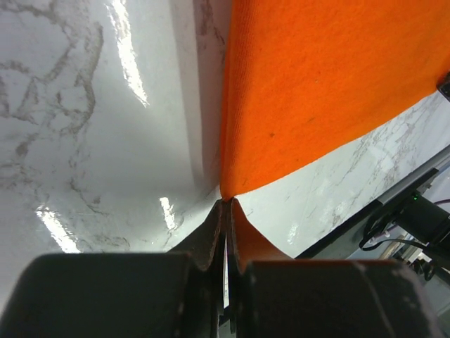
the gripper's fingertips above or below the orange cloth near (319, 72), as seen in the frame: Below.
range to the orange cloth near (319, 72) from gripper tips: 82 millimeters.
